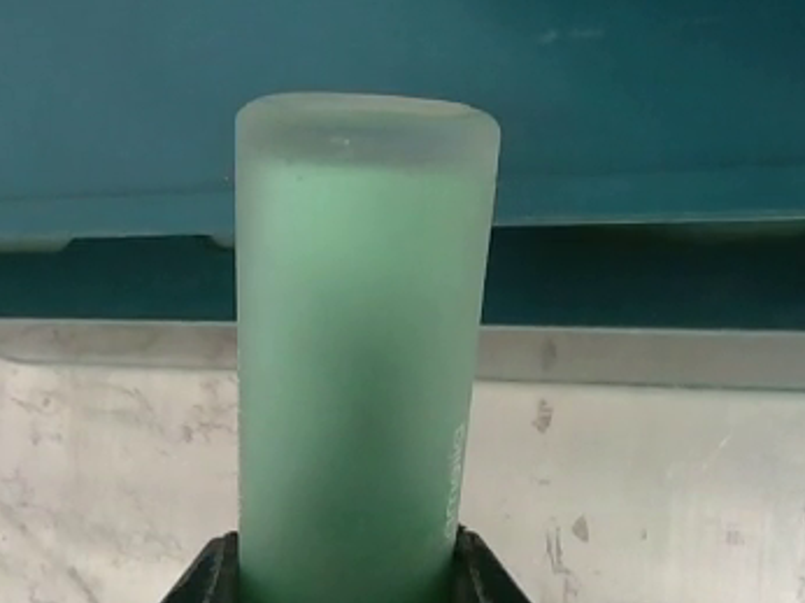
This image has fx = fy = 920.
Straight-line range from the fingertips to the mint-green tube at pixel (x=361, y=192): 7 centimeters.
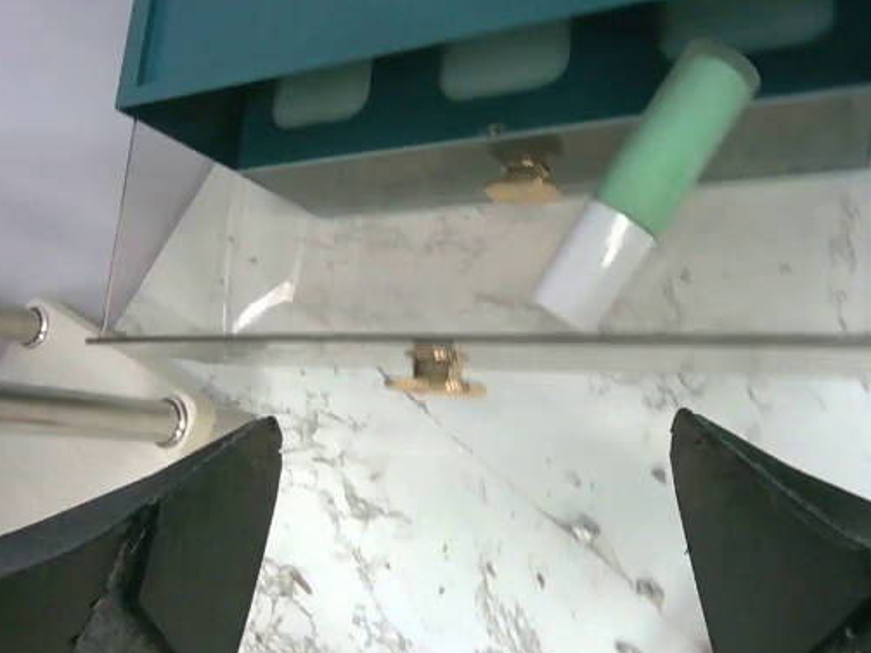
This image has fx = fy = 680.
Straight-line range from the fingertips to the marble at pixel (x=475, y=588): 25 centimeters.
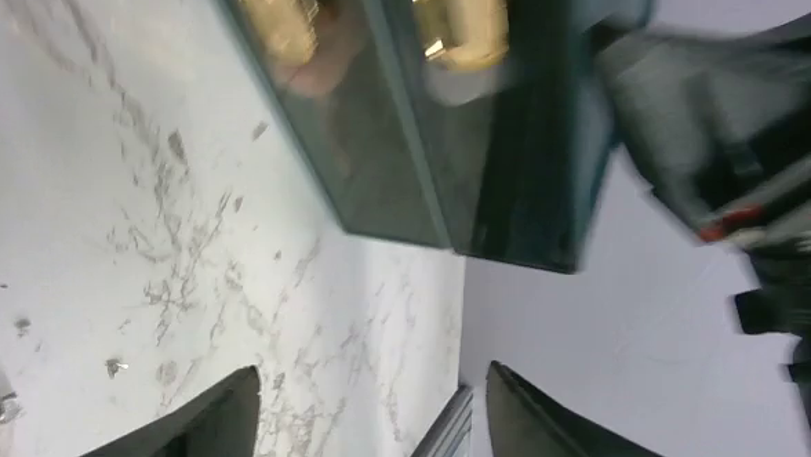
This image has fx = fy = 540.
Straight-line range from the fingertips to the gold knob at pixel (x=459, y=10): 12 centimeters.
